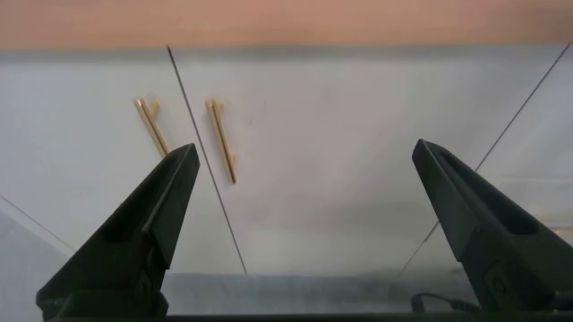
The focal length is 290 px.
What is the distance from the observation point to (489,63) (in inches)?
12.06

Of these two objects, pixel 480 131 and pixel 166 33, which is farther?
pixel 480 131

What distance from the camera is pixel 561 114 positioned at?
368mm

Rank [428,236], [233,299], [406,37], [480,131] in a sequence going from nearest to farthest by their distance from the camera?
1. [406,37]
2. [480,131]
3. [428,236]
4. [233,299]

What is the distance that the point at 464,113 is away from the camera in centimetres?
36.2

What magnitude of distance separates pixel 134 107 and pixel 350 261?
64.2cm

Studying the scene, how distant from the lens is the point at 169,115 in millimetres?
365

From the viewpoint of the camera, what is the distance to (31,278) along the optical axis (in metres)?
0.643

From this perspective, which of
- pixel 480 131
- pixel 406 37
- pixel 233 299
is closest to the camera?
pixel 406 37

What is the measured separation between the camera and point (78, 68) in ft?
0.999

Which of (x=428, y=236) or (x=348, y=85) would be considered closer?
(x=348, y=85)

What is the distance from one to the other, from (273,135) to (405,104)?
0.169 meters

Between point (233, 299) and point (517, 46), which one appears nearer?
point (517, 46)

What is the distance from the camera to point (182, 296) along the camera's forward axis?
912 mm

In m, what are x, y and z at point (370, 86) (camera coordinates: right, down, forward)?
(0.094, -0.087, 0.327)

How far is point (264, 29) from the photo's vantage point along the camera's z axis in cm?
27.0

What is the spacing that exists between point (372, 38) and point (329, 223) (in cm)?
40.4

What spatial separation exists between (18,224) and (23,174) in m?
0.225

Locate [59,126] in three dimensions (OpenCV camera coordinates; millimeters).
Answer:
(-300, -49, 378)

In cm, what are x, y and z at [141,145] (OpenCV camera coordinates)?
(-20.6, -2.6, 41.2)

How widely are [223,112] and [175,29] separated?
111mm

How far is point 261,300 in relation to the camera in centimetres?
90.0

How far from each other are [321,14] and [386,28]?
6.1 cm
